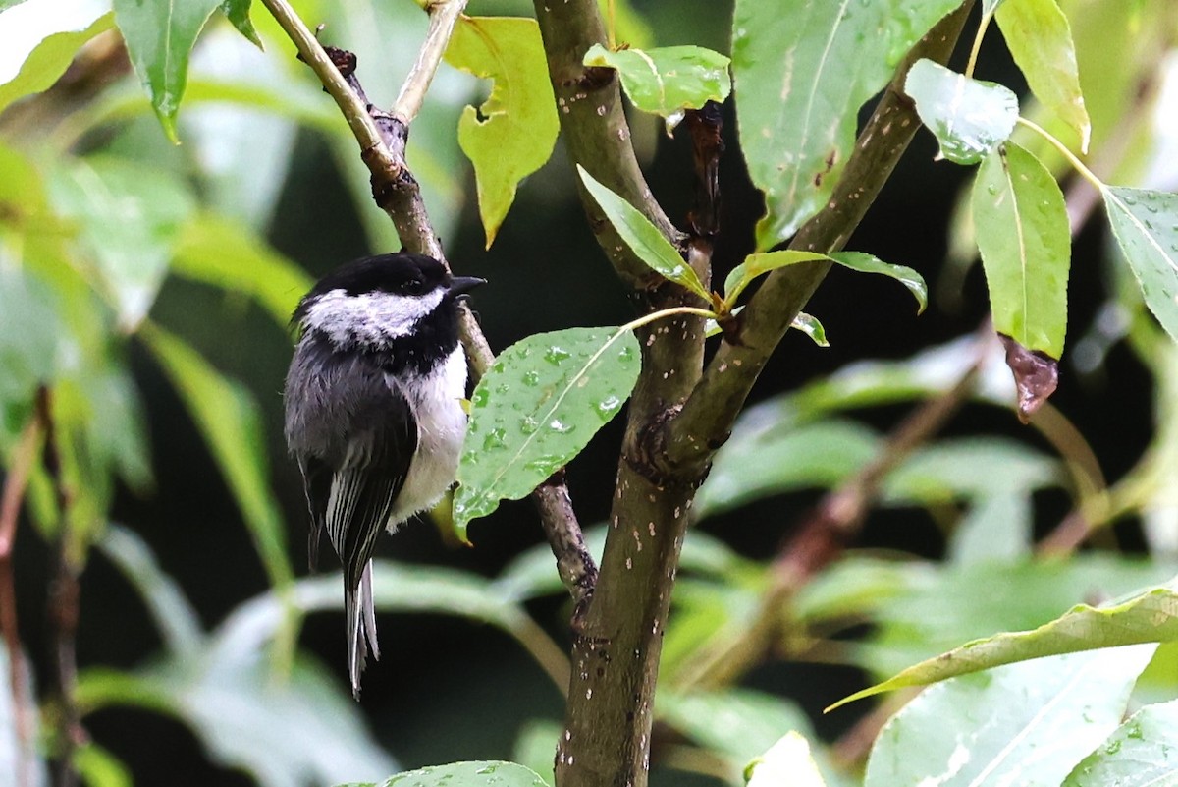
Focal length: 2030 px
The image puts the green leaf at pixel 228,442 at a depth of 0.614 metres.
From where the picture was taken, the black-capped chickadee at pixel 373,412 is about 0.607 metres away.
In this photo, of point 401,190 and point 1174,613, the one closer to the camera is point 1174,613.
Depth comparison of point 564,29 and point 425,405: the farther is point 425,405.
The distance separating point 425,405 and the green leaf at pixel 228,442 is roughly 0.061 metres.
